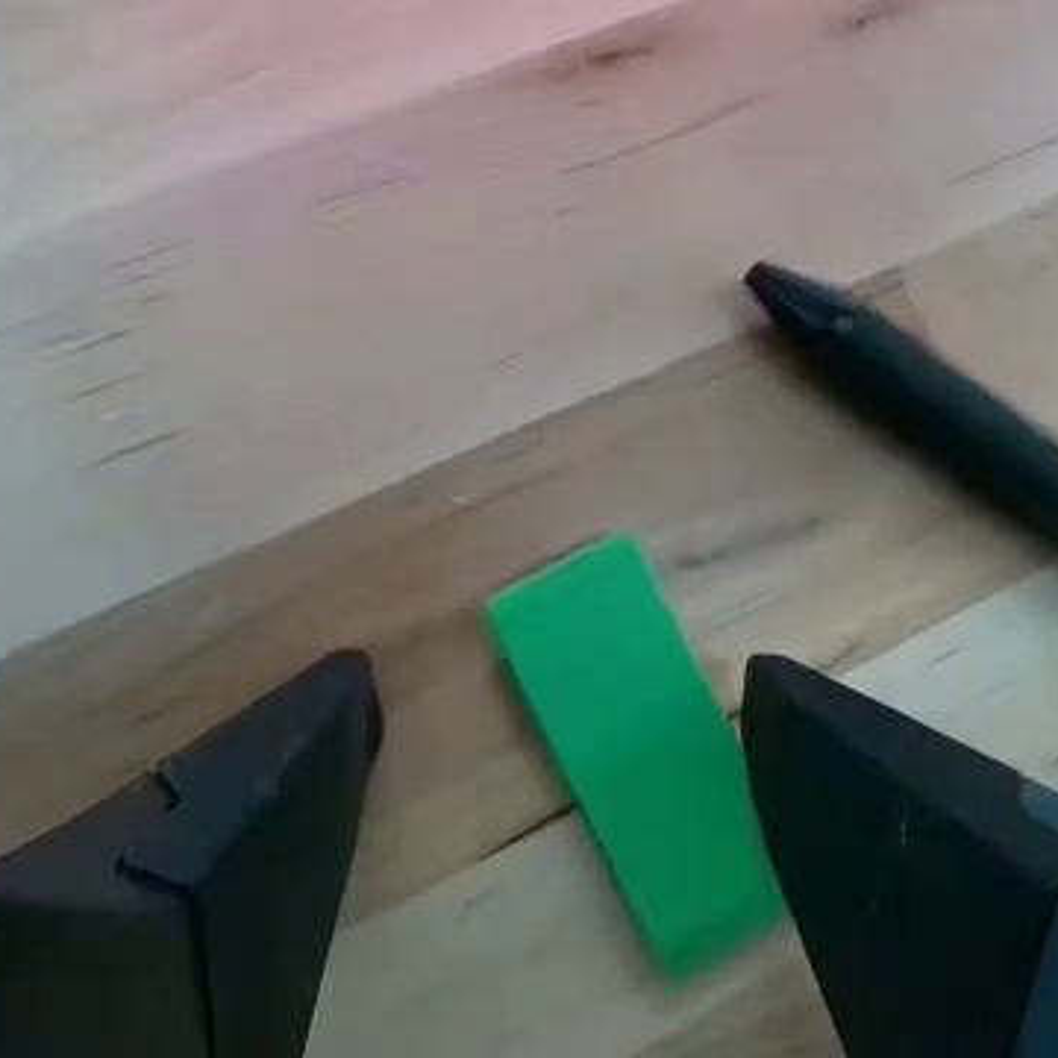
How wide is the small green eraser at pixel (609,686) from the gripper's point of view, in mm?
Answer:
18 millimetres.
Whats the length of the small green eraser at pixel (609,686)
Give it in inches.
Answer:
1.8 inches.
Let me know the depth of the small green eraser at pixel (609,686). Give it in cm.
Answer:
10.4 centimetres.
